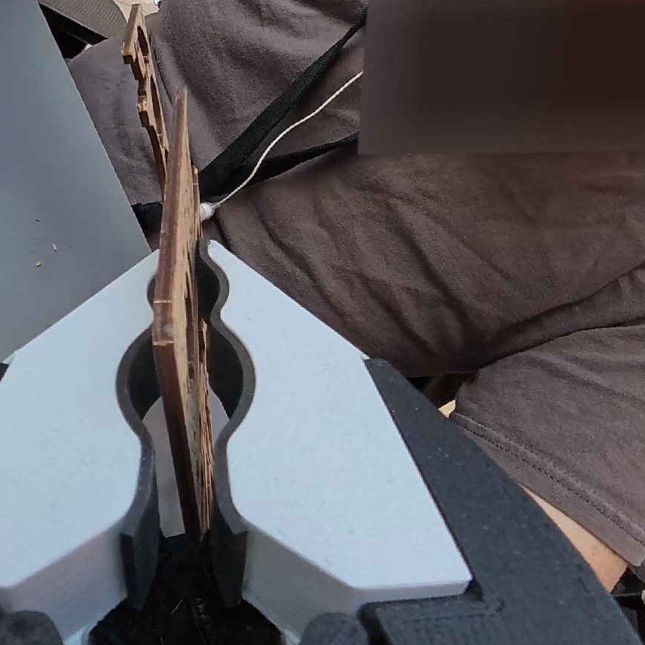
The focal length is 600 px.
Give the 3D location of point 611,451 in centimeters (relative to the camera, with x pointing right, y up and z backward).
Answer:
(12.5, -5.8, -31.2)

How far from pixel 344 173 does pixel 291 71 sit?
69 millimetres

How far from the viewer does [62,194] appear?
0.897 ft

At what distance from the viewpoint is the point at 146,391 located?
0.100 meters

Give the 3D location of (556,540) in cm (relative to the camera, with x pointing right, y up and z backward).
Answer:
(2.5, -2.5, -7.7)

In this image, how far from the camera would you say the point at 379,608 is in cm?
6.6

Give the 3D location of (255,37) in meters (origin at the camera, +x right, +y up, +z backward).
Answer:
(-0.044, 0.174, -0.359)

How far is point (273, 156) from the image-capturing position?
36.9 cm

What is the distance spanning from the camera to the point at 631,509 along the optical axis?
1.019 feet

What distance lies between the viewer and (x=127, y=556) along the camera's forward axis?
6.9 centimetres

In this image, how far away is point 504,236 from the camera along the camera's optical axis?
334 millimetres

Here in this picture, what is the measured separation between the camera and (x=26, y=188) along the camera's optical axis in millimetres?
255

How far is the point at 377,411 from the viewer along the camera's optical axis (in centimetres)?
9.0
